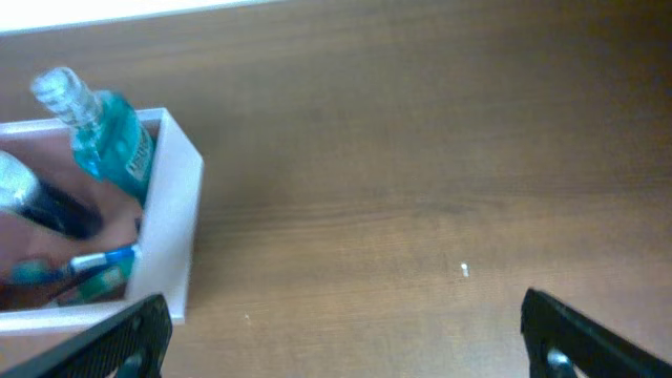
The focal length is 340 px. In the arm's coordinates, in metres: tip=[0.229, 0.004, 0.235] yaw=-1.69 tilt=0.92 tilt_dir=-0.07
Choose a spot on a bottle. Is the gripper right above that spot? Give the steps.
Bottle: at (112, 143)
Where the gripper would land: (350, 352)
Offset right in the picture ~ -0.197 m
Offset up in the picture ~ 0.154 m
Picture right, in the arm's axes = (cos(yaw), sin(yaw)) = (cos(-1.69), sin(-1.69)) = (-0.119, -0.993)
Picture up, in the arm's axes = (-sin(yaw), cos(yaw)) = (0.993, -0.119)
Move = offset right * picture right + offset up * picture up = -0.197 * (-0.119, -0.993) + 0.154 * (0.993, -0.119) = (0.176, 0.177) m
Goal = tip + move = (0.229, 0.004) + (0.176, 0.177) = (0.405, 0.181) m
Length of the move = sqrt(0.176**2 + 0.177**2) = 0.250 m
Lined up (within 0.02 m)? 0.250 >= 0.02, so no
